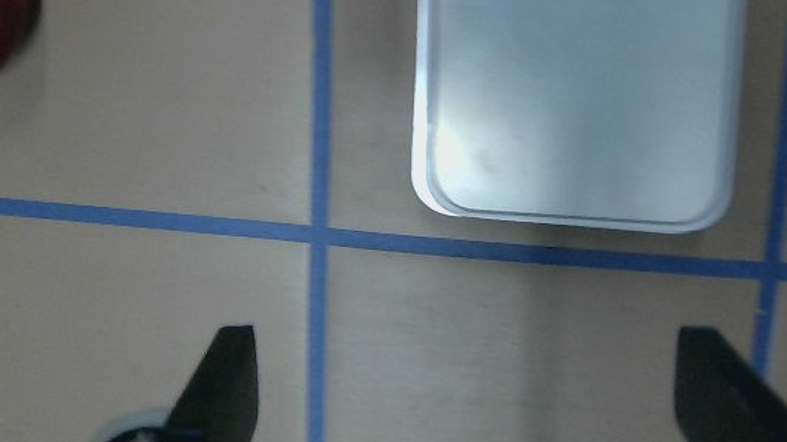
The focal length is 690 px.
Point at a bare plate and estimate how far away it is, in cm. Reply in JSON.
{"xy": [579, 62], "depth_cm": 33.4}
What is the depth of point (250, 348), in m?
0.14
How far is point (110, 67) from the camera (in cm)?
37.3
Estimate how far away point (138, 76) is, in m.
0.37
